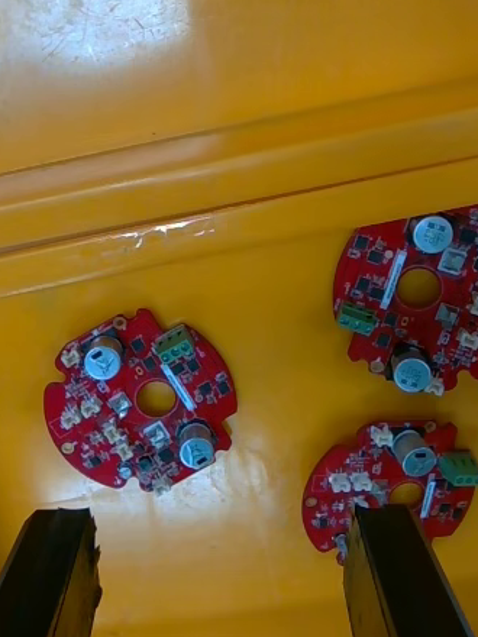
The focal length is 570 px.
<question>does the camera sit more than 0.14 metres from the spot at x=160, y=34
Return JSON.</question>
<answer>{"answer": true}</answer>
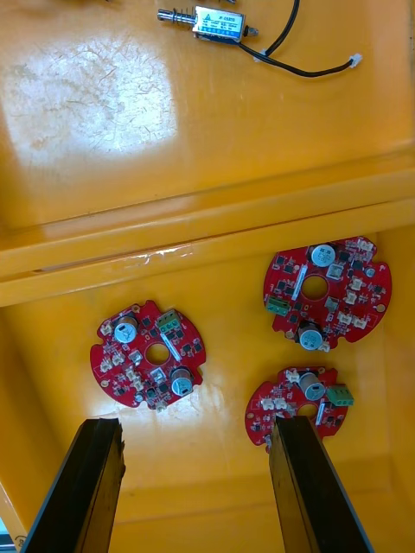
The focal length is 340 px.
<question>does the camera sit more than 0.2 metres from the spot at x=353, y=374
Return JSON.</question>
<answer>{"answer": true}</answer>
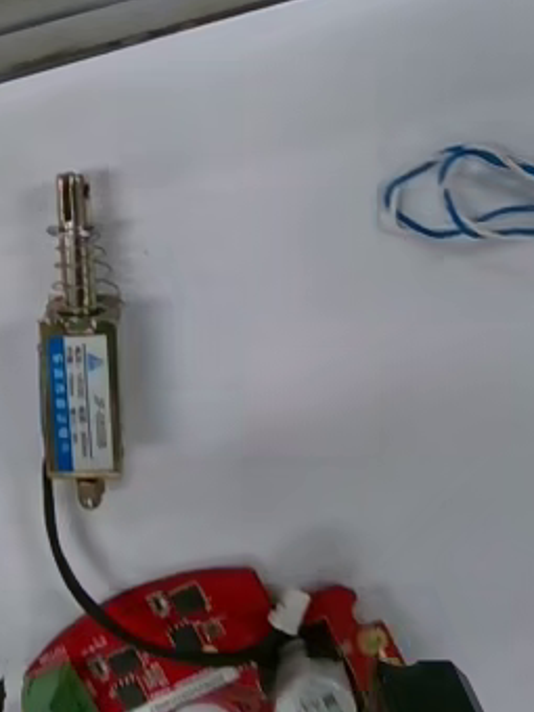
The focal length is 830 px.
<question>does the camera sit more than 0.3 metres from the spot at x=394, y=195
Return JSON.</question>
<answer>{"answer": false}</answer>
